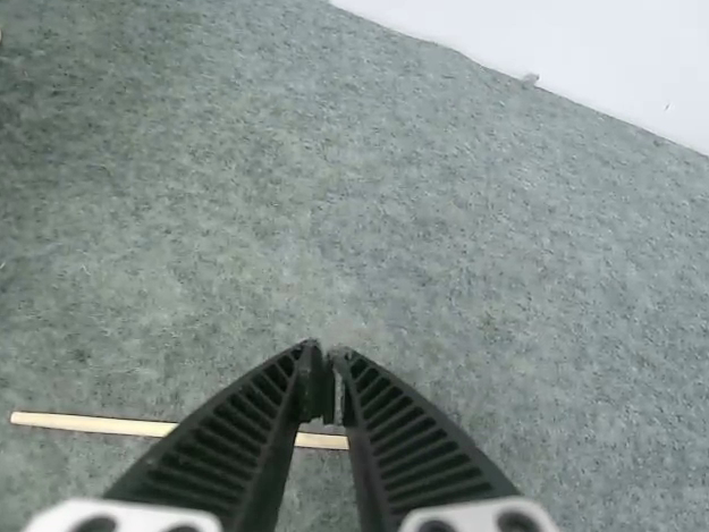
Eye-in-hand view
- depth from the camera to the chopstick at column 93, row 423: 8 inches
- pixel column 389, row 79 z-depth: 14 inches
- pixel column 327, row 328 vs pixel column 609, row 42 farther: pixel column 609, row 42
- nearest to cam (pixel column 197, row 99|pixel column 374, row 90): pixel column 197, row 99
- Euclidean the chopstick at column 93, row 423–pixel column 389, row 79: 11 inches
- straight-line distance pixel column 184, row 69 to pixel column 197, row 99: 1 inch
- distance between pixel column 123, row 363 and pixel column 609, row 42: 15 inches
